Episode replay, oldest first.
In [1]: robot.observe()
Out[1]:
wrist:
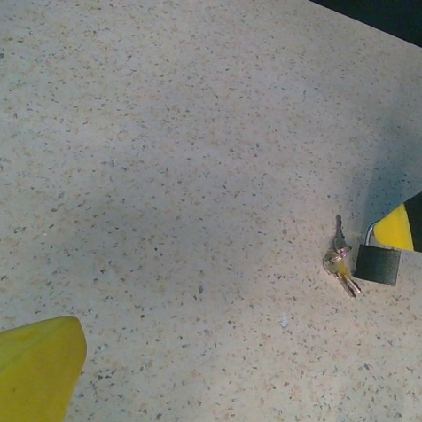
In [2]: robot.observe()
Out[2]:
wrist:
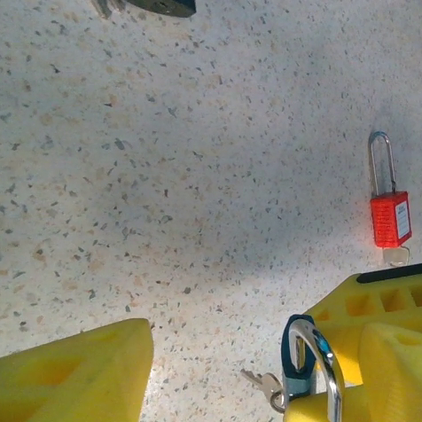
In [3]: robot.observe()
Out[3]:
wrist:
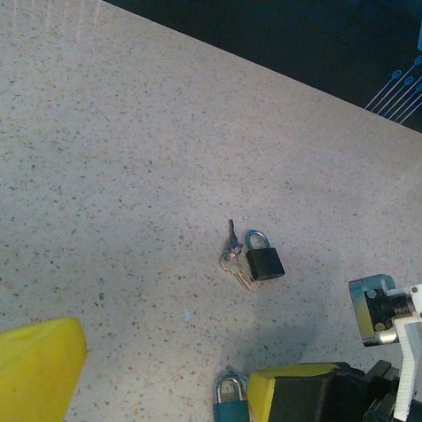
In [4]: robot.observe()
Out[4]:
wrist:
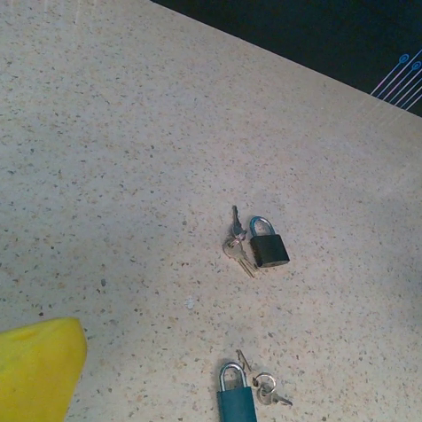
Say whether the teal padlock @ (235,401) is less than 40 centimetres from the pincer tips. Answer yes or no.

yes

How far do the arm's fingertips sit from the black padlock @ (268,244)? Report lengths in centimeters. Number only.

22.6

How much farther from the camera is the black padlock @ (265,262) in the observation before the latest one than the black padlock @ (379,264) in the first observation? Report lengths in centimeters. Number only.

4.4

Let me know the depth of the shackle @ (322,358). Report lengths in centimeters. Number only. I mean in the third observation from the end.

9.0

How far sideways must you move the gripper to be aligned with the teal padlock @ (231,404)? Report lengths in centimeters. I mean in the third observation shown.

1.6 left

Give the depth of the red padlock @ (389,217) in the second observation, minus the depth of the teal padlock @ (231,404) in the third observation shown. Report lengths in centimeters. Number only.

6.8

